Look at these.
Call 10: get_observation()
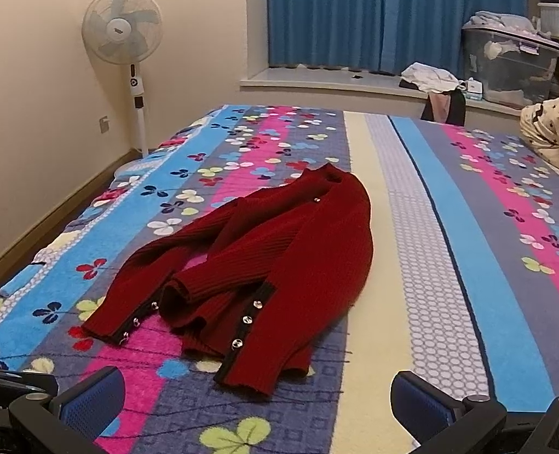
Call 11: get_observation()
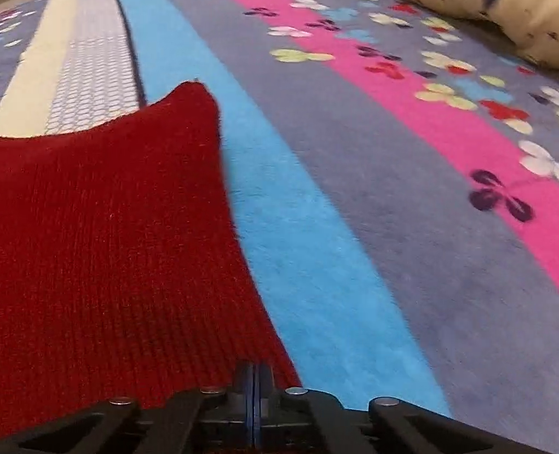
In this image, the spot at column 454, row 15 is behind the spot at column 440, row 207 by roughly 1.4ft.
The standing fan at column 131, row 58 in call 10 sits 6.4ft from the camera.
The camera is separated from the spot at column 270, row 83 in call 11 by 1.4ft.
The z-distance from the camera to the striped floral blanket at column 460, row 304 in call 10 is 2.0ft.
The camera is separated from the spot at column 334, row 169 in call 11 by 1.0ft.
